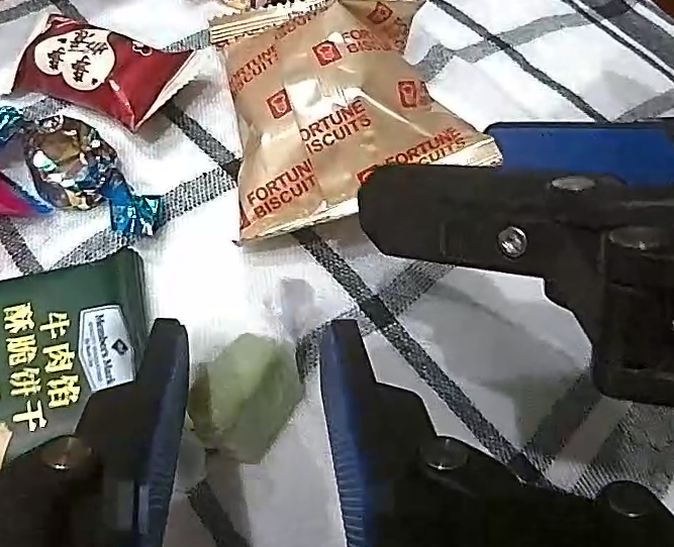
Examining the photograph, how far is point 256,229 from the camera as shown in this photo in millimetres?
151

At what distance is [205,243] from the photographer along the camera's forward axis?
156 millimetres

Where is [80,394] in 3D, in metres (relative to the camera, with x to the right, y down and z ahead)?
(-0.052, 0.026, 0.119)

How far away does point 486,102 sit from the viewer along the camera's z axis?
19.7 cm

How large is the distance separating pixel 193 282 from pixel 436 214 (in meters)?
0.067

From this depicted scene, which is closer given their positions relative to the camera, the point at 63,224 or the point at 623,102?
the point at 63,224

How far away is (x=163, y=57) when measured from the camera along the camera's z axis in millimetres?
167

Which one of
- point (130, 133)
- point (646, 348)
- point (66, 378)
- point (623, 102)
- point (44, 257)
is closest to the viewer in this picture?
point (646, 348)

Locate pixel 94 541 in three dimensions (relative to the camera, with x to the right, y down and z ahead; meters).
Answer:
(-0.029, 0.035, 0.069)

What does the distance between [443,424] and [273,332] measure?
4.6 centimetres

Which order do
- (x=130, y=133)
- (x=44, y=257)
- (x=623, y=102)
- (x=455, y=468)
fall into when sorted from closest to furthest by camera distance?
(x=455, y=468)
(x=44, y=257)
(x=130, y=133)
(x=623, y=102)

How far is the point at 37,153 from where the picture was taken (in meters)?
0.145

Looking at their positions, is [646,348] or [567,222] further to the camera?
[567,222]

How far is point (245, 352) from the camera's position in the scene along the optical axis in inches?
5.03

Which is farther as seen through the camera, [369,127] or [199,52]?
[199,52]

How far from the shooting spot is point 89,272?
13.5 centimetres

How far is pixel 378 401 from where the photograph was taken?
98 millimetres

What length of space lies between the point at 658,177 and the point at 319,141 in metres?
0.083

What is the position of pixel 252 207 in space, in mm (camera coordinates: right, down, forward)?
(-21, -16, 152)

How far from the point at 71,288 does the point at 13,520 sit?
75 mm

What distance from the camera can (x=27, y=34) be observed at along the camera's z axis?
0.185 m

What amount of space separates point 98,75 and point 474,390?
0.426 feet

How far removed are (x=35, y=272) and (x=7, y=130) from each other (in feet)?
0.149
